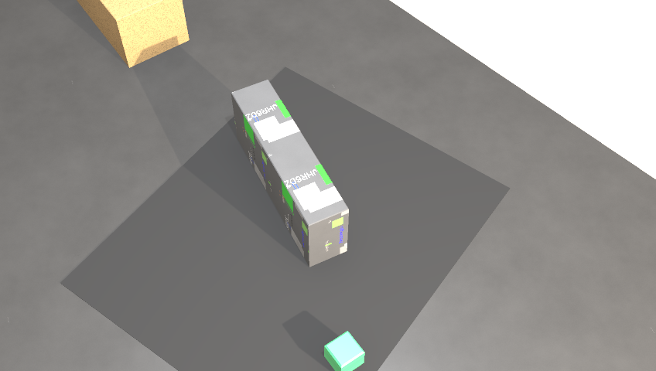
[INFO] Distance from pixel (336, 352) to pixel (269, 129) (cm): 23 cm
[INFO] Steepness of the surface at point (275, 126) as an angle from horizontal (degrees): 0°
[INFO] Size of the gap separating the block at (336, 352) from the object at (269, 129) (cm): 9 cm
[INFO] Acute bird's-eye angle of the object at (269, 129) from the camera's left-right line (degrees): 63°
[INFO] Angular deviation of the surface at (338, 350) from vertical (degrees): 90°
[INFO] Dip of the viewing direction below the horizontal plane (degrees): 54°
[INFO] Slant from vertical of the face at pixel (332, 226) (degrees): 0°
